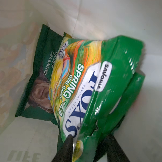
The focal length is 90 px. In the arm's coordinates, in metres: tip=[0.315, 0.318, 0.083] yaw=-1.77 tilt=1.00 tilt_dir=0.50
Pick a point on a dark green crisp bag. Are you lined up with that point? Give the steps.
Dark green crisp bag: at (39, 78)
Spot straight below the gripper: (91, 136)
Gap right in the picture ≈ -0.133 m
Gap up in the picture ≈ 0.083 m
Picture right, in the arm's axes = (cos(yaw), sin(yaw)) = (cos(-1.77), sin(-1.77)) = (-0.198, -0.980)
Picture up, in the arm's axes = (-sin(yaw), cos(yaw)) = (0.980, -0.198)
Move = gap right * picture right + gap up * picture up = -0.133 * (-0.198, -0.980) + 0.083 * (0.980, -0.198) = (0.108, 0.114) m
New position = tip + move = (0.315, 0.318) + (0.108, 0.114) = (0.423, 0.432) m
Distance to move = sqrt(0.108^2 + 0.114^2) = 0.157 m
Lined up (within 0.02 m)? 0.157 >= 0.02, so no
